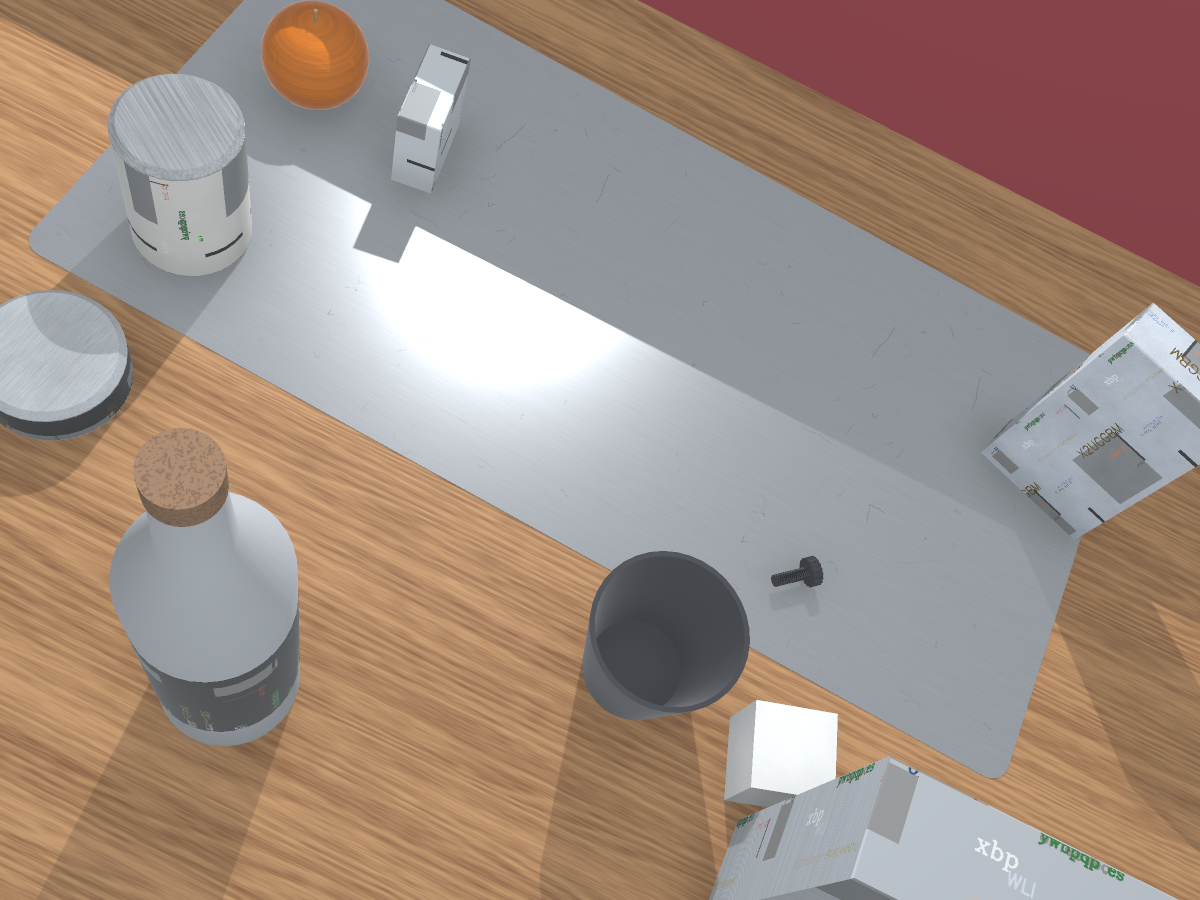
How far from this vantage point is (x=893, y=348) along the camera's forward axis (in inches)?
34.36

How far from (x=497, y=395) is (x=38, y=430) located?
0.270 m

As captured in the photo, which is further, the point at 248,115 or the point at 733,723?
the point at 248,115

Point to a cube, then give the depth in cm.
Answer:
(778, 752), 68.5 cm

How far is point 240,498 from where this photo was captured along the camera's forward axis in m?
0.522

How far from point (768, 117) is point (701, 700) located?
1.578ft

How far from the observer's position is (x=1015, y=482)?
846mm

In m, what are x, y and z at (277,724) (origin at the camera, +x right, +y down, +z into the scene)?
(-0.178, 0.152, 0.681)

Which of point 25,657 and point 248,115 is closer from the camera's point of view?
point 25,657

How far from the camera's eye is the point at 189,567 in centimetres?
46.4

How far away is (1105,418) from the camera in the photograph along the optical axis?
0.751m

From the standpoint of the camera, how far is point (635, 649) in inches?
29.07

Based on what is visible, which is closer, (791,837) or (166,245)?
(791,837)

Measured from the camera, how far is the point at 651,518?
0.779 meters

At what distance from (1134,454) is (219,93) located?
0.586 metres

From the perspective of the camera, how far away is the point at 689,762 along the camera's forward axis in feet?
2.368

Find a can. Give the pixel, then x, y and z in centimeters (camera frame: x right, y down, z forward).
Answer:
[183,173], at (-23.1, -15.4, 68.3)

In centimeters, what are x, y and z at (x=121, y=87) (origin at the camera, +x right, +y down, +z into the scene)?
(-32.1, -24.3, 82.4)

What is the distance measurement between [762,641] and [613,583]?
134 mm
